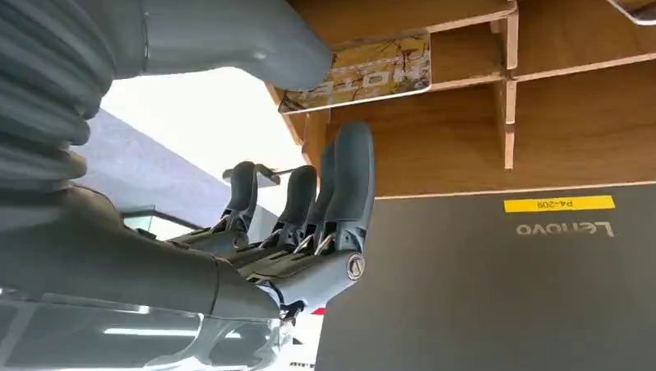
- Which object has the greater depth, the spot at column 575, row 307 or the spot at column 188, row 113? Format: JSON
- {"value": "spot at column 188, row 113"}
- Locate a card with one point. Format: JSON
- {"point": [359, 71]}
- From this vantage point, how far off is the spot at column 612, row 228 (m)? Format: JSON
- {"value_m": 0.251}
